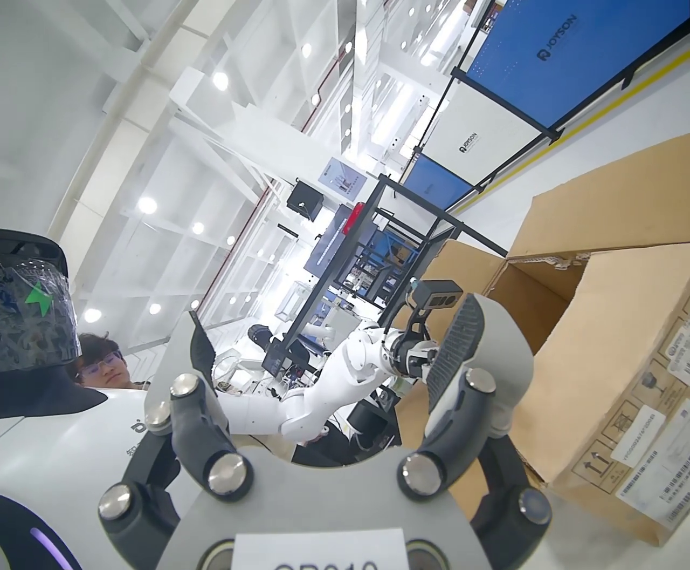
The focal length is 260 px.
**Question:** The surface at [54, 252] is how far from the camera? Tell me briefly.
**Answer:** Along the camera's viewing axis, the surface at [54, 252] is 38.8 cm out.

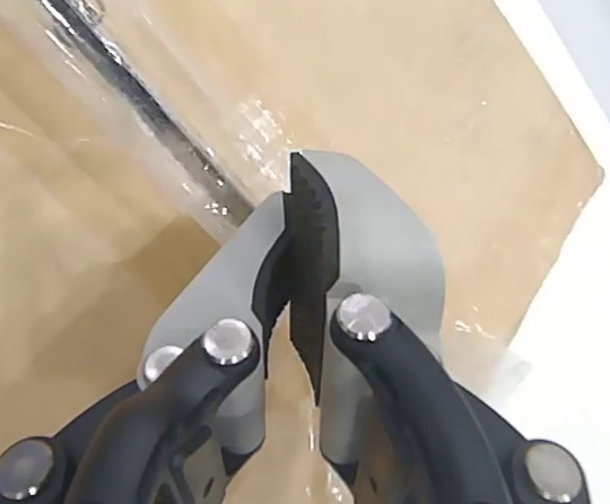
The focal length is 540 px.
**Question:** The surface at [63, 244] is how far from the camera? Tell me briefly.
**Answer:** Along the camera's viewing axis, the surface at [63, 244] is 13.6 cm out.

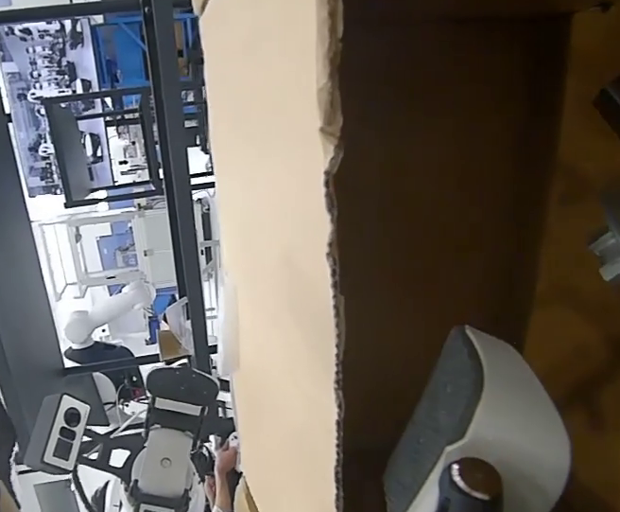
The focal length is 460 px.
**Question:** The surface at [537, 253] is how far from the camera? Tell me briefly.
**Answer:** Along the camera's viewing axis, the surface at [537, 253] is 24.3 cm out.

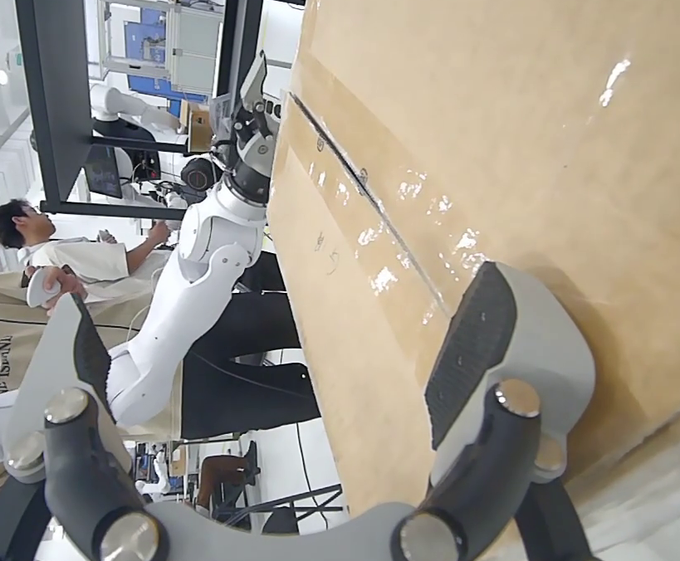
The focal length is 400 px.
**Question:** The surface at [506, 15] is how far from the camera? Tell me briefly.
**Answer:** Along the camera's viewing axis, the surface at [506, 15] is 10.8 cm out.

